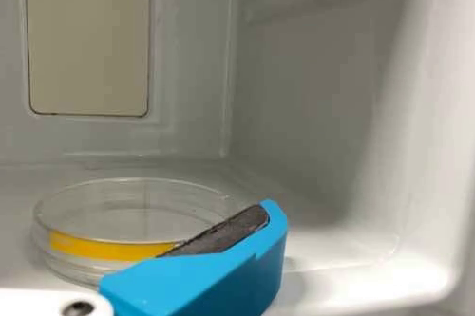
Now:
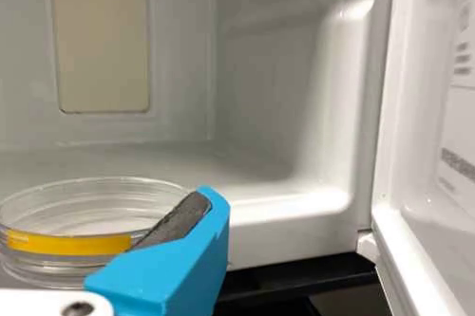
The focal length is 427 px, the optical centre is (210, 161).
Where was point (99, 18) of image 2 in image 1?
out of view
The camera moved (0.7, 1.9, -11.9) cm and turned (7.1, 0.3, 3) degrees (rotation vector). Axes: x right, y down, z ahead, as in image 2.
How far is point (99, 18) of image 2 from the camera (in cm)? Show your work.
In image 1: out of view, so can't triangulate
Depth ≈ 45.0 cm
